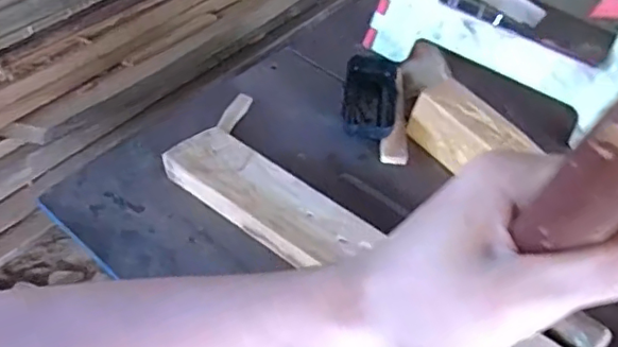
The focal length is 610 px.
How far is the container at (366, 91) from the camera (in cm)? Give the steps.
Endpoints: (372, 51), (364, 139)
Physical size ≈ 8.9 cm
Size in the image = sqrt((372 - 364)^2 + (139 - 51)^2) = 88 px
Distance from the camera = focal length * physical size / size in the image = 610 * 8.9 / 88 = 61.7 cm
